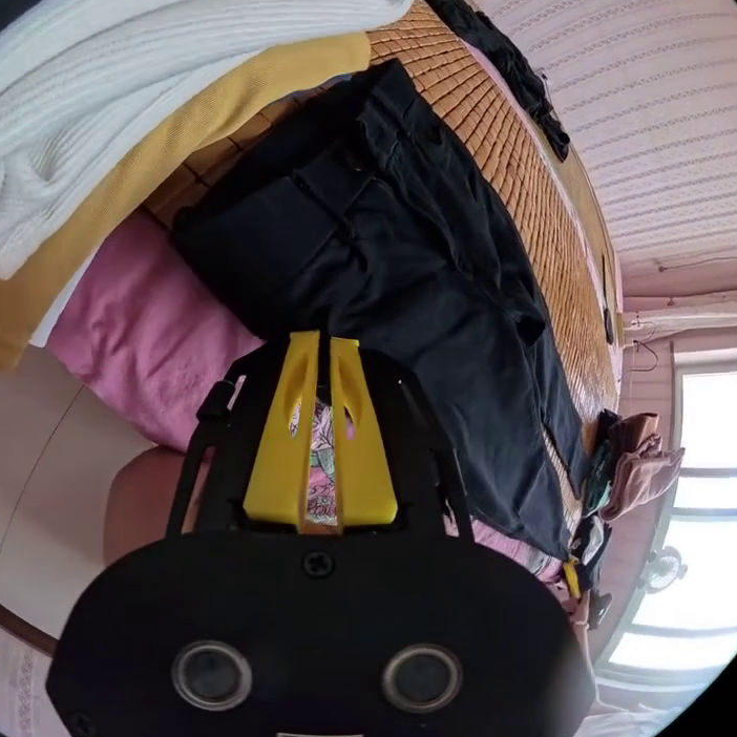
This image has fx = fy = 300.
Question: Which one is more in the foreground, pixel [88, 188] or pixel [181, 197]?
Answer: Pixel [88, 188].

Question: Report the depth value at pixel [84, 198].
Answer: 67 mm.

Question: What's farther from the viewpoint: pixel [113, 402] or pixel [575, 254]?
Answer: Pixel [575, 254].

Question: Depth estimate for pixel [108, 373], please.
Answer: 141 mm.

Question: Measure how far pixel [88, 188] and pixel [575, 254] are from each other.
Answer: 1038 mm.

